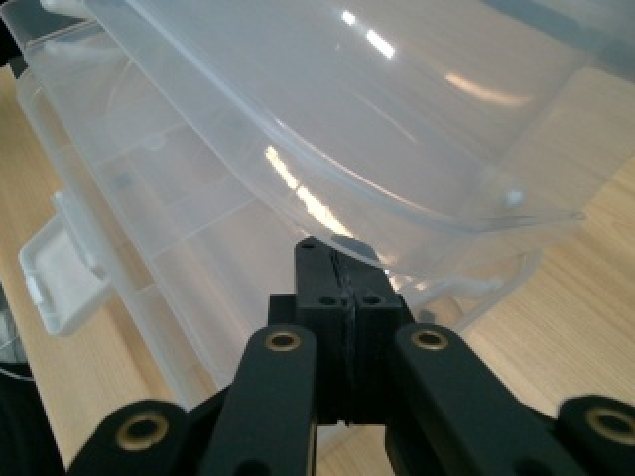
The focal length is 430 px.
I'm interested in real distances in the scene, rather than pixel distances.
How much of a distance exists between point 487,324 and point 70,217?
0.27 meters

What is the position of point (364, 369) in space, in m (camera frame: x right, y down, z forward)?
(0.009, 0.025, 0.081)

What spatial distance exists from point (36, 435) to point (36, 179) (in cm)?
22.2

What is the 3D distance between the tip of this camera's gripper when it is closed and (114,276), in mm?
139

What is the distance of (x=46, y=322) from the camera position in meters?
0.22

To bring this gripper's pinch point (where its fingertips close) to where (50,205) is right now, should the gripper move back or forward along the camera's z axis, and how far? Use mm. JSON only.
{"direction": "forward", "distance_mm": 246}

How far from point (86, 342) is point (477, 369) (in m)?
0.29

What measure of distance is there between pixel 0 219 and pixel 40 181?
1.86 inches

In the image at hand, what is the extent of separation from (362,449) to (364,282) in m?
0.20

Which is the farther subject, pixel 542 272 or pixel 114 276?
pixel 542 272

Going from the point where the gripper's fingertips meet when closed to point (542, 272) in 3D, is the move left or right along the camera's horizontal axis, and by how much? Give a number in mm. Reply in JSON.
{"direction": "right", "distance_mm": 161}

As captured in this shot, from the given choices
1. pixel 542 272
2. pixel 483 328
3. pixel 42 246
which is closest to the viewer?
pixel 42 246

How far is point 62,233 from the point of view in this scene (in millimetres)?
252

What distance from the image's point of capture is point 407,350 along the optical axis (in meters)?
0.07

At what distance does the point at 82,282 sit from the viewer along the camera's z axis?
0.748 feet

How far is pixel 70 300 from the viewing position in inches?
8.96

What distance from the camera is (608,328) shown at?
0.976ft

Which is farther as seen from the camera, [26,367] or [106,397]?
[26,367]

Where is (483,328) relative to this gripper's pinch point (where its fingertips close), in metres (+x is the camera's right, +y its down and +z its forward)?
(0.109, 0.053, 0.184)

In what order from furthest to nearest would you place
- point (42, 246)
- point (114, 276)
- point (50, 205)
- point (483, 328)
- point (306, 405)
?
point (50, 205) > point (483, 328) > point (42, 246) > point (114, 276) > point (306, 405)

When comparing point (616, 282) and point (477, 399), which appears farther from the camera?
point (616, 282)

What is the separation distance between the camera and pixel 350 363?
8.3 cm

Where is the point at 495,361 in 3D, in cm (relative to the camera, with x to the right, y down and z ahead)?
(11.4, 8.0, 28.3)

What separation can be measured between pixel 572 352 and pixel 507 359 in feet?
0.14

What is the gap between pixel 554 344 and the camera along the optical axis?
29.1 centimetres

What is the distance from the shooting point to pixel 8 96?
0.45 m

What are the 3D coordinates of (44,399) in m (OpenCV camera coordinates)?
(-0.174, 0.103, 0.264)
